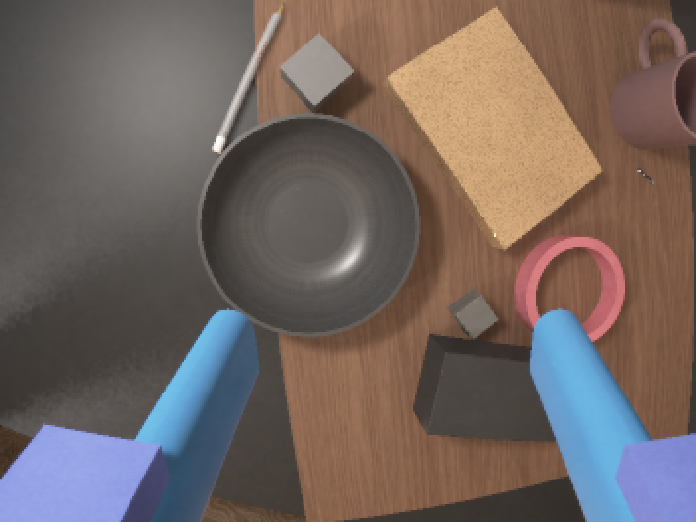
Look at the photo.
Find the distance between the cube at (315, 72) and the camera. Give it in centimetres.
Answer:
36.4 cm
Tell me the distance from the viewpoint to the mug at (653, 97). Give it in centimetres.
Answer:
35.9 cm
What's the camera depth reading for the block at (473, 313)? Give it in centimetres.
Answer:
40.8 cm
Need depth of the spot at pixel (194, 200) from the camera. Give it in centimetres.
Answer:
40.6 cm
